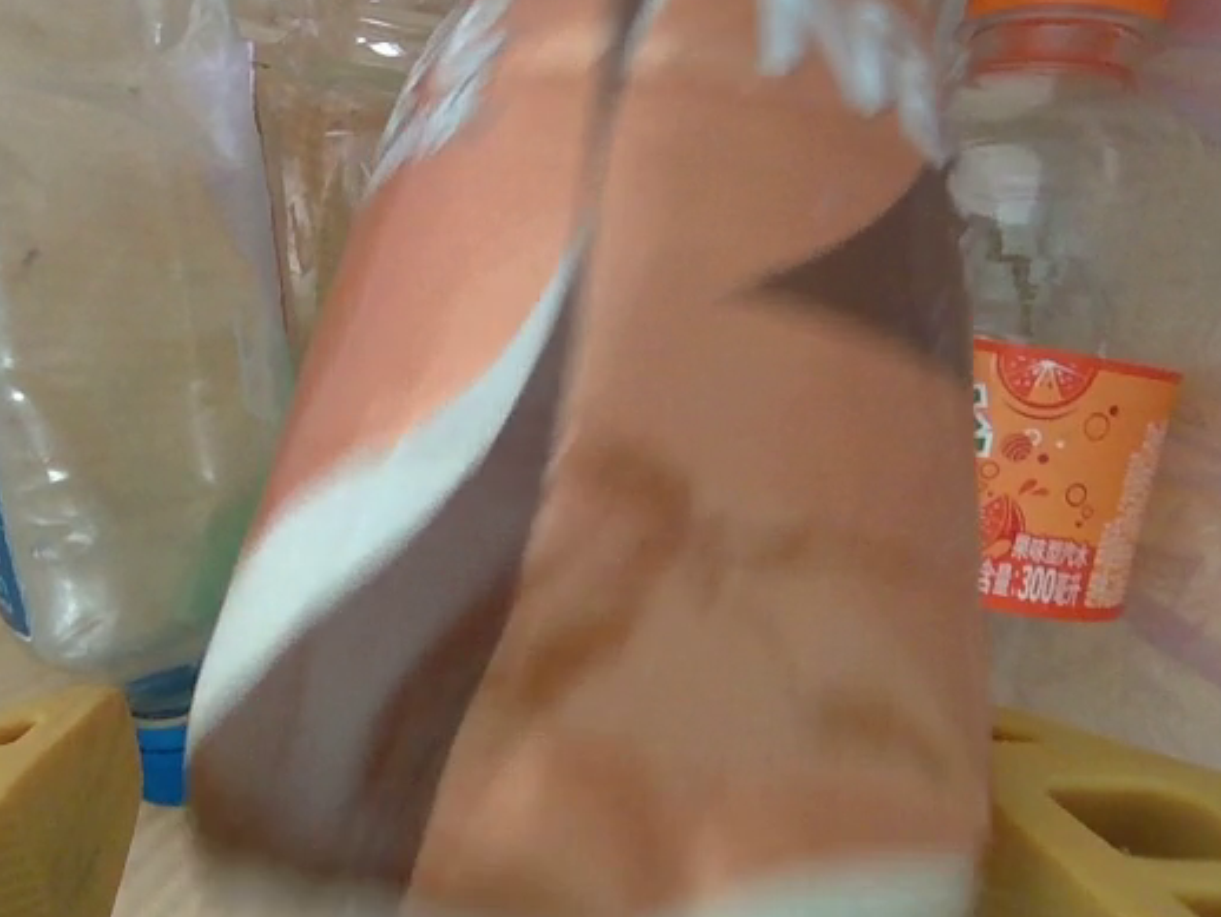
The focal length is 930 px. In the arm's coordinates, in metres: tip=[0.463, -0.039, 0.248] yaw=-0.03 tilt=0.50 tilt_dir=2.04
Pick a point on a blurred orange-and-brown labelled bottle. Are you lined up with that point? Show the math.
Blurred orange-and-brown labelled bottle: pixel (670, 420)
Spot straight below the gripper: (491, 732)
Gap right in the image ≈ 0.020 m
Gap up in the image ≈ 0.034 m
Image right, in the arm's axes = (cos(yaw), sin(yaw)) = (cos(-0.03), sin(-0.03)) = (1.000, -0.030)
Image up, in the arm's axes = (-sin(yaw), cos(yaw)) = (0.030, 1.000)
Move = gap right * image right + gap up * image up = 0.020 * (1.000, -0.030) + 0.034 * (0.030, 1.000) = (0.021, 0.033) m
Goal = tip + move = (0.463, -0.039) + (0.021, 0.033) = (0.484, -0.006) m
Length of the move = sqrt(0.021^2 + 0.033^2) = 0.039 m
Lined up (within 0.02 m)? 0.039 >= 0.02, so no
